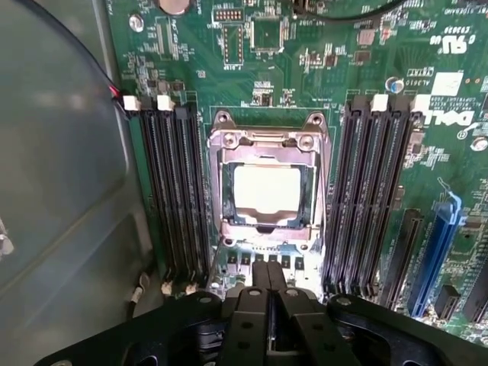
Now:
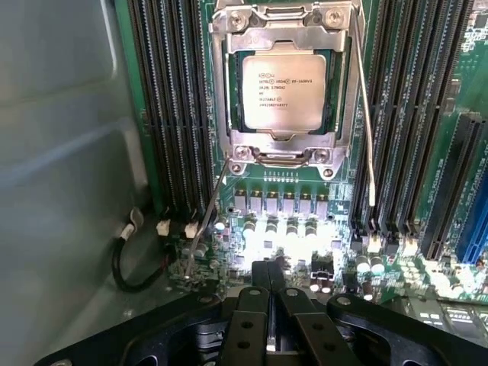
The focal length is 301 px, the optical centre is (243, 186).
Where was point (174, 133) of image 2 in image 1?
[176, 214]
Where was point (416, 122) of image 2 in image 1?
[372, 214]
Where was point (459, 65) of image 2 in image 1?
[402, 177]
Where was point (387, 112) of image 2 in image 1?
[349, 207]
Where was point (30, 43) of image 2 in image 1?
[71, 183]
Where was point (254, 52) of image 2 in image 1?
[243, 164]
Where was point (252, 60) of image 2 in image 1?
[241, 168]
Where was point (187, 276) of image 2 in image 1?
hidden
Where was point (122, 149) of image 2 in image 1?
[132, 229]
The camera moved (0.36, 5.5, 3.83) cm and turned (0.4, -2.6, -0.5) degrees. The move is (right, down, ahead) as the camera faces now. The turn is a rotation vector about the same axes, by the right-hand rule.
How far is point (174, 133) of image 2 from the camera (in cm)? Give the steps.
Same point in image 1: (176, 214)
Lens distortion: small
Without the rotation = (176, 214) rotated by (-0.4, 2.6, 0.5) degrees = (190, 215)
Disparity in y = 215 − 133 = 82 px
Pixels from centre = 215 − 186 = 29 px
Depth = (focal length × move down − pixels from centre × move ahead) ÷ disparity = (301 × 5.5 − 29 × 3.83) ÷ 82 = (1655.5 − 111.07) ÷ 82 = 1544.43 ÷ 82 = 18.8 cm
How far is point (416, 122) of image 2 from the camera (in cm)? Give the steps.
Same point in image 1: (372, 214)
Lens distortion: small
Without the rotation = (372, 214) rotated by (-0.4, 2.6, 0.5) degrees = (388, 218)
Disparity in y = 218 − 122 = 96 px
Pixels from centre = 218 − 186 = 32 px
Depth = (focal length × move down − pixels from centre × move ahead) ÷ disparity = (301 × 5.5 − 32 × 3.83) ÷ 96 = (1655.5 − 122.56) ÷ 96 = 1532.94 ÷ 96 = 16.0 cm
